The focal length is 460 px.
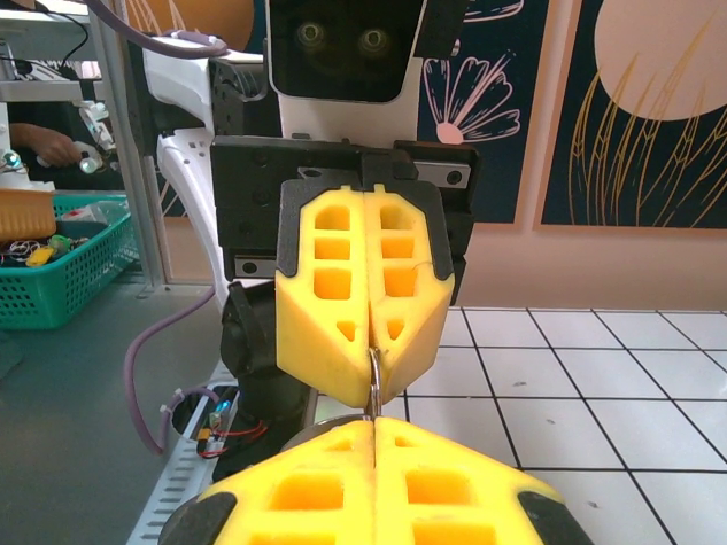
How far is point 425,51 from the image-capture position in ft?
0.464

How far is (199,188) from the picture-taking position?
440mm

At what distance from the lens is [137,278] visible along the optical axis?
0.768 metres

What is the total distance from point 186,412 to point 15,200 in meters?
0.406

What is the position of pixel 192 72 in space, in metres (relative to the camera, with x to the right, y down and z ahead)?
(-0.129, -0.150, 0.341)

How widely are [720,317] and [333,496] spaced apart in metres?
0.812

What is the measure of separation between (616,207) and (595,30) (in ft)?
0.843

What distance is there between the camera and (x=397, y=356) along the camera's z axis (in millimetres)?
112

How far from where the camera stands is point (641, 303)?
75.9cm

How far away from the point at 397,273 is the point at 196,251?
26.59 inches

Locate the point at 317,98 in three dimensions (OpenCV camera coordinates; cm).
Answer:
(-1.5, -5.7, 14.8)

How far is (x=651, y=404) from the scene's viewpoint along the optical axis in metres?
0.497

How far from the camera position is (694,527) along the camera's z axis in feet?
1.195

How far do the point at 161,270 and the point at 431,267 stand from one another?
699 mm

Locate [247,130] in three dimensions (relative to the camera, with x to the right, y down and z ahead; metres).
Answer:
(-0.067, -0.082, 0.263)

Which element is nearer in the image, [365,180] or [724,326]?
[365,180]

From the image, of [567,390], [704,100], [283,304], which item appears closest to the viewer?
[283,304]

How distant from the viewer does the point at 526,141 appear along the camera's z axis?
668 mm

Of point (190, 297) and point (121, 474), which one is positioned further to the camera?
point (190, 297)

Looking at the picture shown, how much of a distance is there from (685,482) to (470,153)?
1.355ft

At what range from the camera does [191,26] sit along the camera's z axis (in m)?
0.617

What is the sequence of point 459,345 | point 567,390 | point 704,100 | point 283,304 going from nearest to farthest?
1. point 283,304
2. point 567,390
3. point 459,345
4. point 704,100
